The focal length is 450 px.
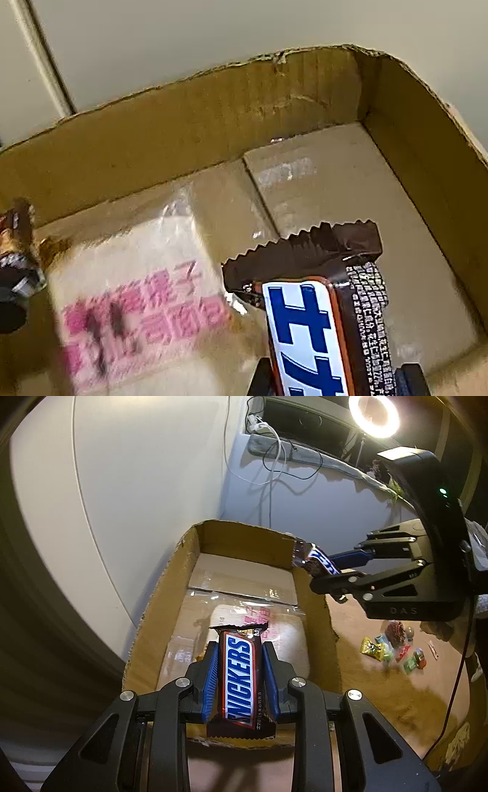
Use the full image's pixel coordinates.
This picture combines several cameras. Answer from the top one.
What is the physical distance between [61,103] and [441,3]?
0.228 meters

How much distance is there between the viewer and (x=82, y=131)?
0.700ft

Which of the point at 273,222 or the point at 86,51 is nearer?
the point at 86,51

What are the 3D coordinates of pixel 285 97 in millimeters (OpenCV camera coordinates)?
(22, -56, 243)

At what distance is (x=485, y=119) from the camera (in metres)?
0.378

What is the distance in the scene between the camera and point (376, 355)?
0.095 metres

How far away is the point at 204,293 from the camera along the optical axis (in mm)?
178

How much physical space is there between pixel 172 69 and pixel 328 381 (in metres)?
0.187

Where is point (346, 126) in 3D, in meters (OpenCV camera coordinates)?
(0.061, -0.045, 0.268)

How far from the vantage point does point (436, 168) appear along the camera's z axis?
21.3 centimetres

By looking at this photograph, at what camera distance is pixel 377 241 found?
0.360 feet

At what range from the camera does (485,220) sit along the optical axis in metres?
0.183

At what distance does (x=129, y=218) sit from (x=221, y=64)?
9.7 centimetres

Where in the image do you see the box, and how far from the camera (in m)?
(447, 181), 0.206 m

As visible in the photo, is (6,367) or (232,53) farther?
(232,53)

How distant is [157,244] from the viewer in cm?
19.0

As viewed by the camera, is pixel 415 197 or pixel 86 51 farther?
pixel 415 197

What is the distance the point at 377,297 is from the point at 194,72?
17.9 cm
